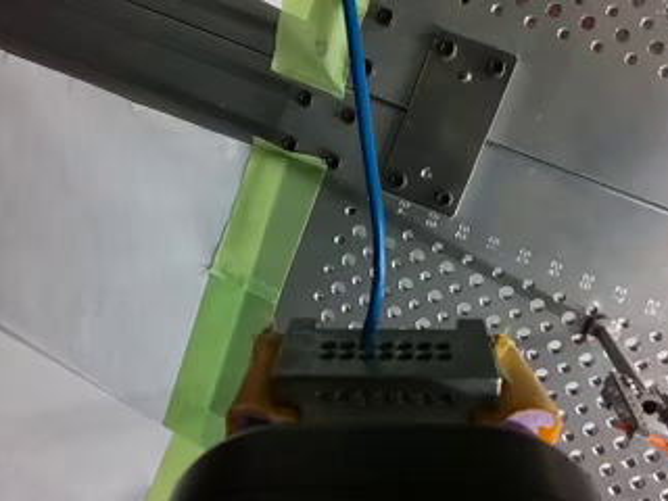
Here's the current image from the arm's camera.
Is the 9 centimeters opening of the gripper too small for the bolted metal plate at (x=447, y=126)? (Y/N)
N.
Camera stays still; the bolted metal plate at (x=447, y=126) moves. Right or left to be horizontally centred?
Left.
